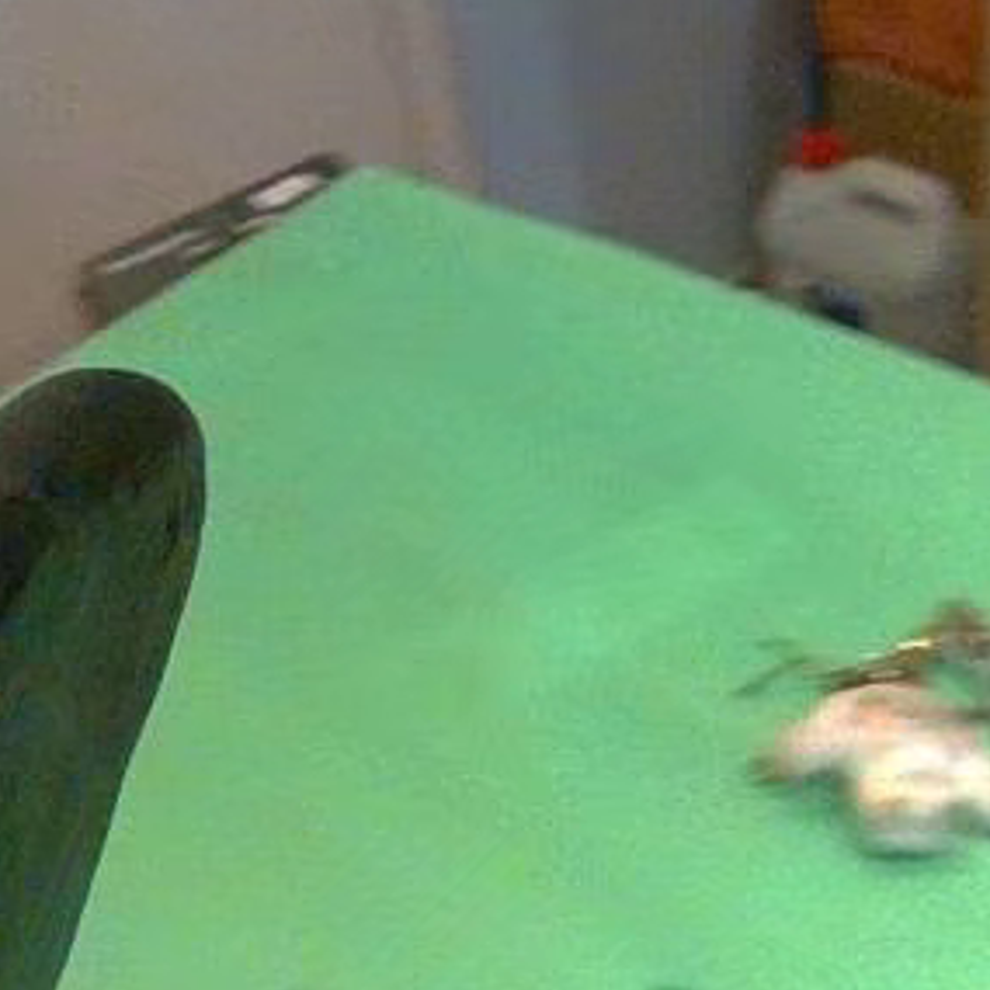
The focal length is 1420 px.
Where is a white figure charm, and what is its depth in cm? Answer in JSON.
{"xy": [922, 765], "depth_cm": 32.3}
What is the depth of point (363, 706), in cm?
38.6
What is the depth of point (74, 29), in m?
0.867
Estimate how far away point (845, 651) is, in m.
0.372
